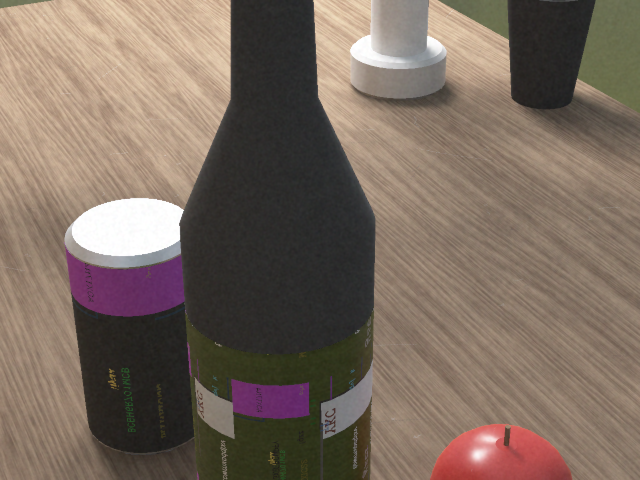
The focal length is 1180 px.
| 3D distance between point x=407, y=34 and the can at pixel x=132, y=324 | 512 millimeters. |
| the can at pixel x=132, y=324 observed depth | 574 millimeters. |
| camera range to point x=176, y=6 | 1240 millimeters. |
